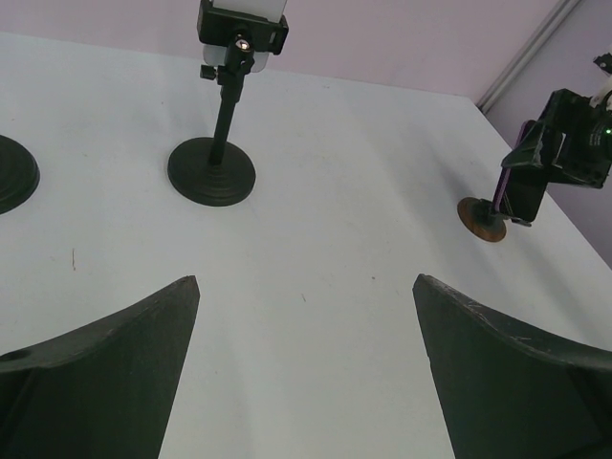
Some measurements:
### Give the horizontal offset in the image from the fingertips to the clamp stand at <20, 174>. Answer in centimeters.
Maybe 29.6 centimeters to the left.

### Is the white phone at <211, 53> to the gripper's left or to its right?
Should be left.

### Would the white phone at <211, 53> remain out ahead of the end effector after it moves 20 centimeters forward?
yes

